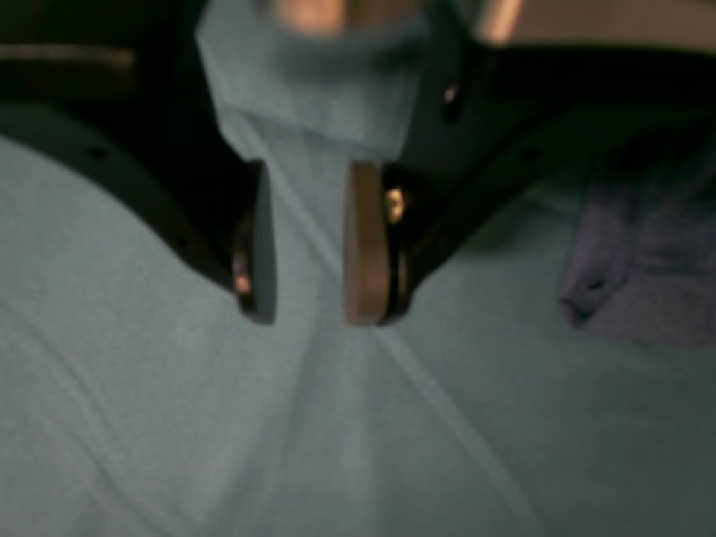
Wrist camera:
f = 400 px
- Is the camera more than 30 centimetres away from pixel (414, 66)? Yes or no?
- No.
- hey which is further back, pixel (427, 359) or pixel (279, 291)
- Pixel (427, 359).
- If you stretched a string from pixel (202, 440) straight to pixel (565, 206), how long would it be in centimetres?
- 23.1 centimetres.
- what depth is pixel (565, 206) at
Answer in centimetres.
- 24.1 centimetres.
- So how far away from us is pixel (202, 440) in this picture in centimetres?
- 19.0 centimetres.
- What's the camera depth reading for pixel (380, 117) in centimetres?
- 19.7 centimetres.
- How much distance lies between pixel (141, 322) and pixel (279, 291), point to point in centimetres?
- 6.5 centimetres.
